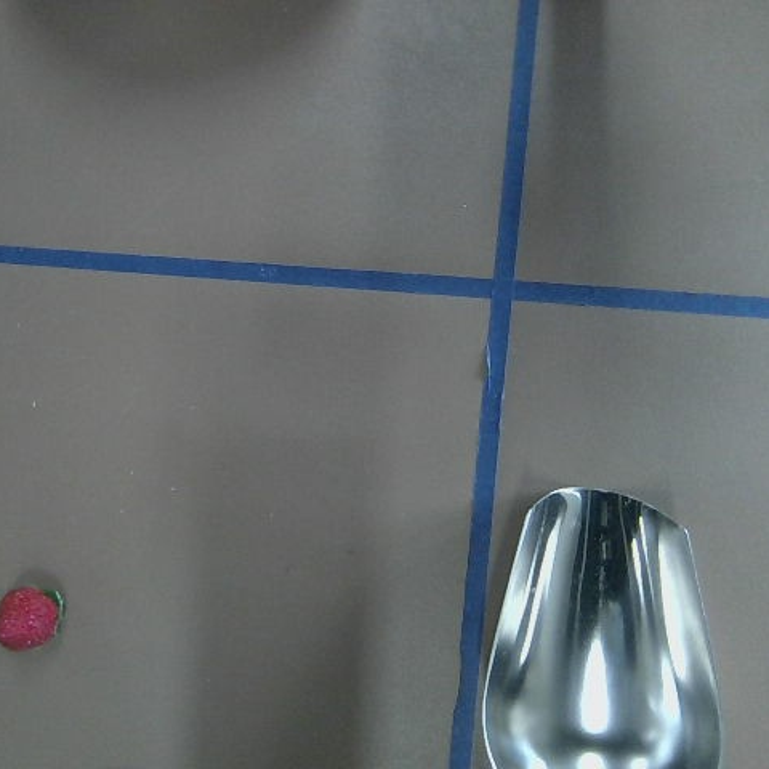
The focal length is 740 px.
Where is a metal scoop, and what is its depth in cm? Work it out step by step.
Pixel: (606, 632)
Opposite edges: (495, 628), (707, 628)
Apparent size = 707 - 495 = 212 px
Physical size ~ 9.3 cm
Depth = focal length * physical size / apparent size = 740 * 9.3 / 212 = 32.5 cm
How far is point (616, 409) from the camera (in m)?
0.356
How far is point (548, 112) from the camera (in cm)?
37.3
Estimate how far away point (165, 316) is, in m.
0.394
